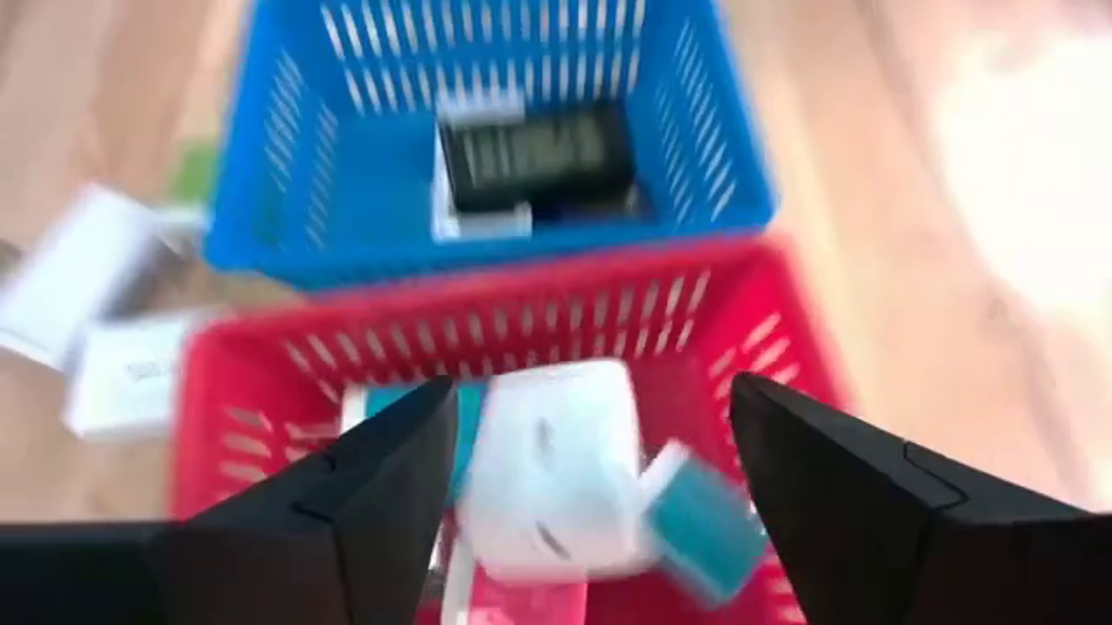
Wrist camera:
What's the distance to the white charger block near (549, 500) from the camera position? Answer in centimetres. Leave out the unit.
13.0
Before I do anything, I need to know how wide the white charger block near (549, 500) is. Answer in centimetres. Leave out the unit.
4.3
